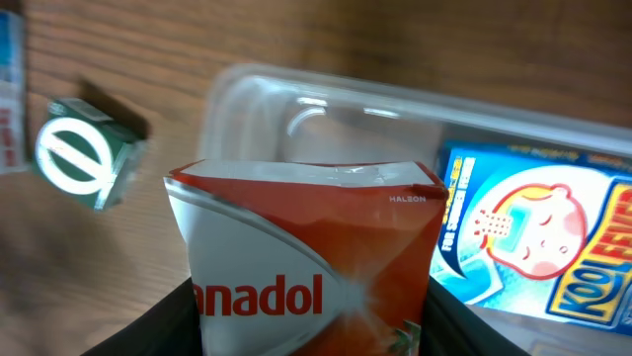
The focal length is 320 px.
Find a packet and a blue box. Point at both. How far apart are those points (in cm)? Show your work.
Packet: at (310, 236), depth ≈ 7.2 cm
Blue box: at (531, 258), depth ≈ 20.3 cm
Offset in the image plane ≈ 14.6 cm
Depth offset = 20.3 - 7.2 = 13.1 cm
Straight-line distance = √(offset in the image plane² + depth offset²) = √(14.6² + 13.1²) = 19.6 cm
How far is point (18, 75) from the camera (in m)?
0.240
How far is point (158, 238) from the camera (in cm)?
26.5
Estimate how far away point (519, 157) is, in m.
0.193
